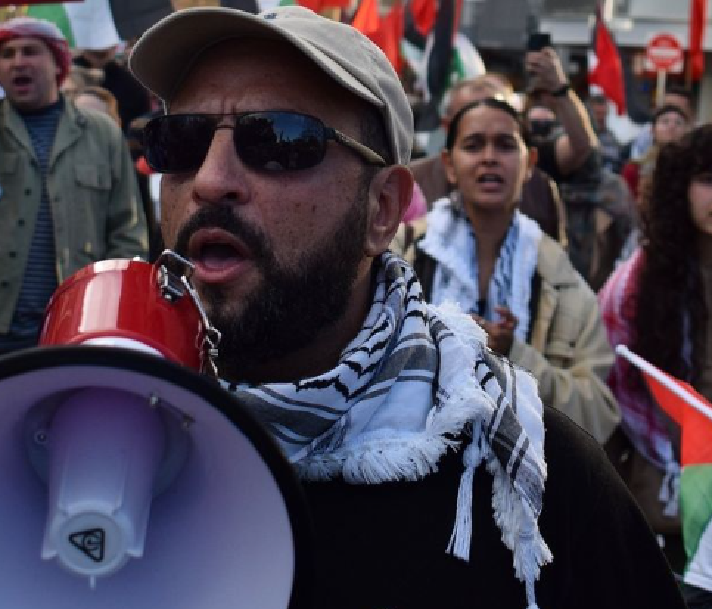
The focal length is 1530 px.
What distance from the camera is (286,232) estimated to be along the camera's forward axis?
1.92 metres

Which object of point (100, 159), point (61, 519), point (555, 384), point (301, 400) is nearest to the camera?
point (61, 519)

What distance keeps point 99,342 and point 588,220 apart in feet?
20.3

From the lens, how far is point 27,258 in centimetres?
591

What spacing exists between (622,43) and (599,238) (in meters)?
32.6

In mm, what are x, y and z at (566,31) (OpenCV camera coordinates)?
(6192, -8016, 45167)

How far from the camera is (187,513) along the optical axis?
5.26ft

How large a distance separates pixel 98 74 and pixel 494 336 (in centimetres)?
609

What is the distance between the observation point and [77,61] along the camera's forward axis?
11.7 meters

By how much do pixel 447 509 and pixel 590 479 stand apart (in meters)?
0.23

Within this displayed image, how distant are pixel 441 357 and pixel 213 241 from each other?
14.4 inches

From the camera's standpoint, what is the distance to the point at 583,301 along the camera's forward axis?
4.86m

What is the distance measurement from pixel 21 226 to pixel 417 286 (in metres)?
4.03

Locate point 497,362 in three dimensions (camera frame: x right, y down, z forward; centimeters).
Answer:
(19, 8, 210)

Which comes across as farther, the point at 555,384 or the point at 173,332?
the point at 555,384

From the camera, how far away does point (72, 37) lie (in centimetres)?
818

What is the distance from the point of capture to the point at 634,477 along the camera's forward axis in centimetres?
465

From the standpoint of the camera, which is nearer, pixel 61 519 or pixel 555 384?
pixel 61 519

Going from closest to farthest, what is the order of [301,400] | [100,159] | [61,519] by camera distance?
[61,519]
[301,400]
[100,159]

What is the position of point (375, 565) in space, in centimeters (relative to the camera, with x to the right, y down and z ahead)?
(2, 31, 184)

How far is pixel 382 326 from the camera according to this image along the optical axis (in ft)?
6.63

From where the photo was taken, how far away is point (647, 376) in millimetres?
3288

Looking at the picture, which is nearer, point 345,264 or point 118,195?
point 345,264
